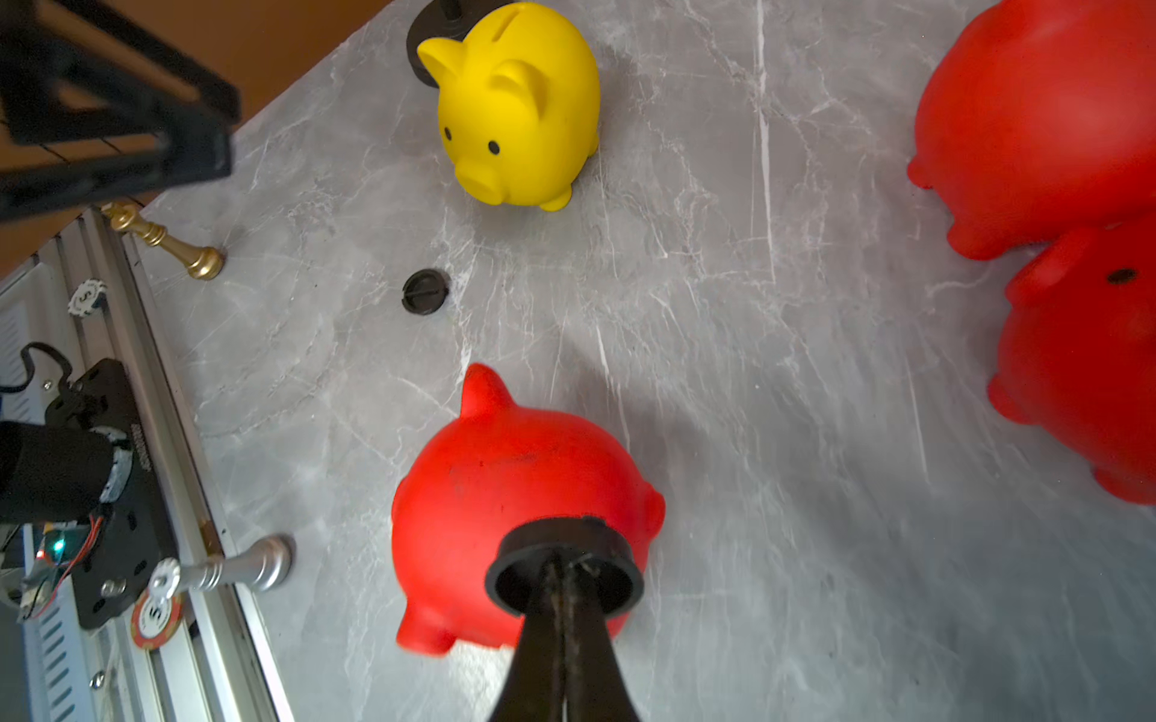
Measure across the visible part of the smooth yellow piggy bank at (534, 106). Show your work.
Real span ≈ 10.3 cm
Opposite edges: (441, 133), (600, 88)
Span in the image = sqrt((600 - 441)^2 + (133 - 88)^2) = 165 px
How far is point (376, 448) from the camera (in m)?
0.280
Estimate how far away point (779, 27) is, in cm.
32.1
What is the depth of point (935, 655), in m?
0.186
